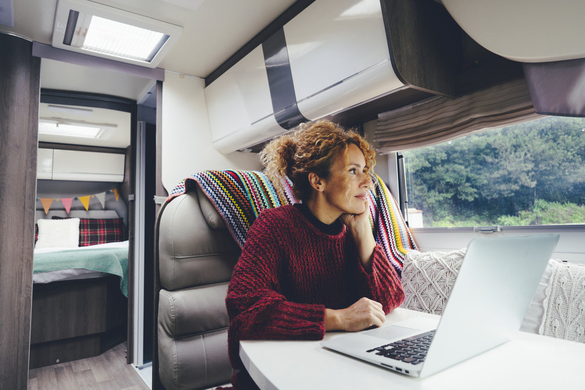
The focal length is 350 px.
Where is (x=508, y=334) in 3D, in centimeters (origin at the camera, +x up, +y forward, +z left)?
(-30, 74, -46)

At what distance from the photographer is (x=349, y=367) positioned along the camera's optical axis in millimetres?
618

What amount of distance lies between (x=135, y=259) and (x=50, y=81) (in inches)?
57.8

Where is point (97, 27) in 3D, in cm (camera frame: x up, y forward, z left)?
(92, 190, 107)

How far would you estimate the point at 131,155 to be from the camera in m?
2.91

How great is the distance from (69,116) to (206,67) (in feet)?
4.90

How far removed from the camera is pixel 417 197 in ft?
6.73

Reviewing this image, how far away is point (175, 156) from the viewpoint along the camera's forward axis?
2447 mm

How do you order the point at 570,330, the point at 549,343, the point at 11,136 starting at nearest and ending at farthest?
the point at 549,343 → the point at 570,330 → the point at 11,136

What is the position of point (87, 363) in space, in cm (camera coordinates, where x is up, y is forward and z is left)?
(-142, 291, 173)

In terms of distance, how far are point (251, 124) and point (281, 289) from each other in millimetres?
1368

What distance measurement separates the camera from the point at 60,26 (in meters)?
1.85

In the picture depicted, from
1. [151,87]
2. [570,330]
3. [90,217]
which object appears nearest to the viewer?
[570,330]

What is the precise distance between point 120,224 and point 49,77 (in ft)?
6.88

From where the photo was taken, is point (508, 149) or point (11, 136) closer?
point (508, 149)

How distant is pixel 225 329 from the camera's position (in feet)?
5.25

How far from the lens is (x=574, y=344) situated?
757 mm

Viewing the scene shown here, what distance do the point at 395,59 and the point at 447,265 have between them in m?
0.92

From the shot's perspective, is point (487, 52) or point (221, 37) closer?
point (487, 52)

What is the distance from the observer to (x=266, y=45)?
199cm

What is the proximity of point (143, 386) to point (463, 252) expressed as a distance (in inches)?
88.2

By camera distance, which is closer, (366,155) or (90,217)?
(366,155)

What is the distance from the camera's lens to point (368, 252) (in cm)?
116
